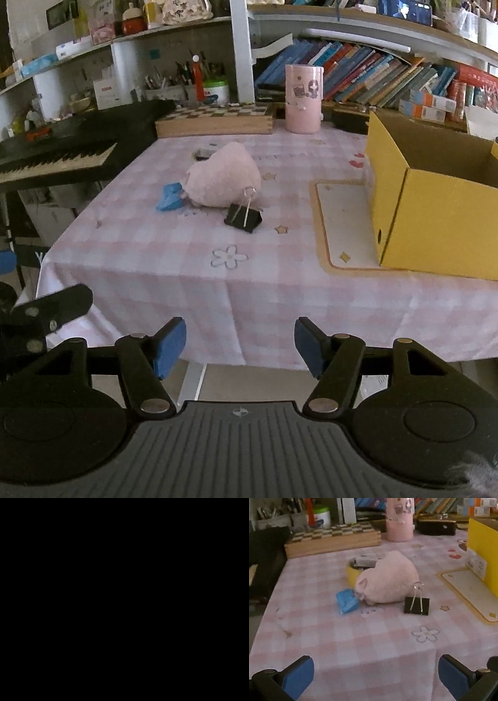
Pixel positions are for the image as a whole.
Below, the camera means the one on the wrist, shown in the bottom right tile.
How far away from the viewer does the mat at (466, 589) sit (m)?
Approximately 0.443 m
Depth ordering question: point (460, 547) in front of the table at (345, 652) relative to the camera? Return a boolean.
False
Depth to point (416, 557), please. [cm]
Approximately 60.3 cm
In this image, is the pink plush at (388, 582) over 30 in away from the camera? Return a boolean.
False
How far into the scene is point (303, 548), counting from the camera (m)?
Approximately 0.668 m
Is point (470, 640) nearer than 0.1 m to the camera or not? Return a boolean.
False
